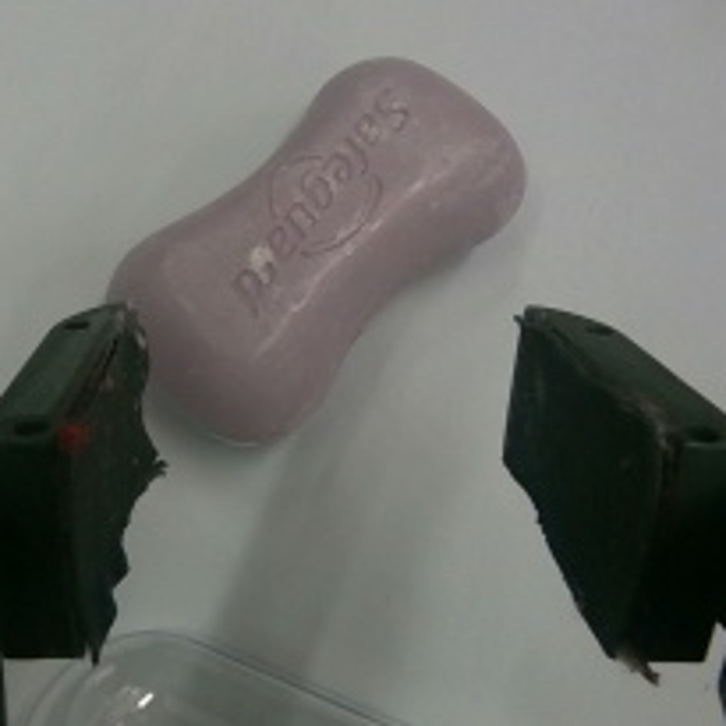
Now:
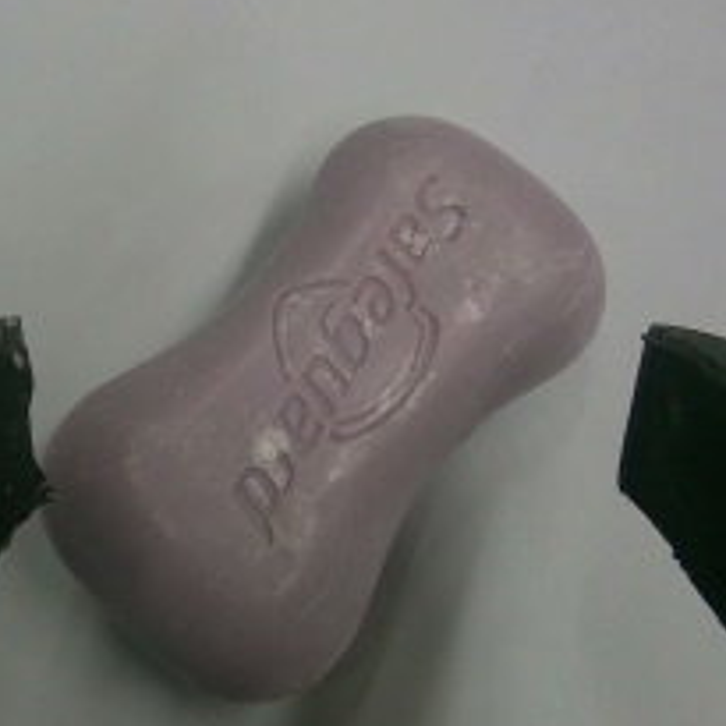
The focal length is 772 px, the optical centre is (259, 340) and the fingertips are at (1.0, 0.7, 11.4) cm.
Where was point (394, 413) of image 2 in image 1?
[347, 240]
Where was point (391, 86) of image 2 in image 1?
[385, 39]
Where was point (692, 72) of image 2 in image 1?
[631, 35]
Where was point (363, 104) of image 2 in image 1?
[358, 50]
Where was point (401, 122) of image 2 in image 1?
[377, 59]
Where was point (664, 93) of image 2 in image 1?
[604, 50]
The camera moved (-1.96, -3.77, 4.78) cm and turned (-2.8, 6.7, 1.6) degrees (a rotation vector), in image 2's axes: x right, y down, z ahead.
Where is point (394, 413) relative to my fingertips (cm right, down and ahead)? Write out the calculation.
Same point in image 1: (347, 240)
Lens distortion: small
With the camera's turn undone = (347, 240) rotated by (2.8, -6.7, -1.6) degrees = (253, 201)
Shift in y = 201 - 413 = -212 px
Pixels from centre = 201 - 340 = -139 px
Depth = (focal length × move down - pixels from centre × move ahead) / shift = (772 × (-3.77) - (-139) × 4.78) / (-212) = (-2910.44 - (-664.42)) / (-212) = -2246.02 / (-212) = 10.6 cm
Right of the camera = (x - centre x) × depth / focal length = (394 - 259) × 10.6 / 772 = 1.9 cm
Down from the camera = (y - centre y) × depth / focal length = (413 - 340) × 10.6 / 772 = 1.0 cm
Offset = (right, down, depth) - fingertips = (1.9, 1.0, 10.6) - (1.0, 0.7, 11.4) = (0.9, 0.3, -0.8) cm
Is that point where the fingertips would close? yes
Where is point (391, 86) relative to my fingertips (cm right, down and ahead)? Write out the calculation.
Same point in image 1: (385, 39)
Lens distortion: small
With the camera's turn undone = (385, 39) rotated by (2.8, -6.7, -1.6) degrees = (286, -4)
Shift in x = 286 - 391 = -105 px
Pixels from centre = 286 - 259 = 27 px
Depth = (focal length × move right - pixels from centre × move ahead) / shift = (772 × (-1.96) - 27 × 4.78) / (-105) = (-1513.12 - 129.06) / (-105) = -1642.18 / (-105) = 15.6 cm
Right of the camera = (x - centre x) × depth / focal length = (391 - 259) × 15.6 / 772 = 2.7 cm
Down from the camera = (y - centre y) × depth / focal length = (86 - 340) × 15.6 / 772 = -5.1 cm
Offset = (right, down, depth) - fingertips = (2.7, -5.1, 15.6) - (1.0, 0.7, 11.4) = (1.7, -5.8, 4.2) cm
Is that point where the fingertips would close? no
